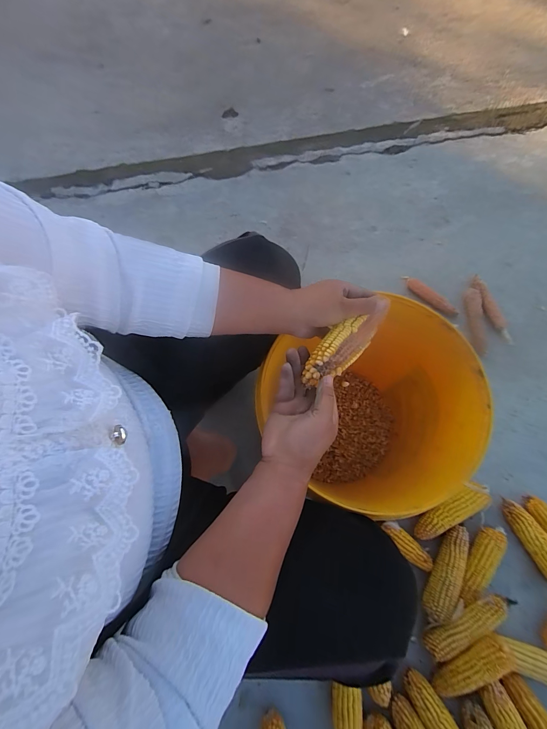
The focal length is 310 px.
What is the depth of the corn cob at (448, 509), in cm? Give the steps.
Edge pixels: (414, 537), (487, 489)
Physical size ≈ 18.4 cm
Size in the image = √((487 − 414)² + (537 − 489)²) = 87 px
Distance from the camera = focal length × physical size ÷ size in the image = 310 × 18.4 ÷ 87 = 65.6 cm
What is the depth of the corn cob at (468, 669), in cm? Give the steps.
Edge pixels: (437, 694), (507, 648)
Physical size ≈ 15.0 cm
Size in the image = √((507 − 437)² + (694 − 648)²) = 84 px
Distance from the camera = focal length × physical size ÷ size in the image = 310 × 15.0 ÷ 84 = 55.4 cm
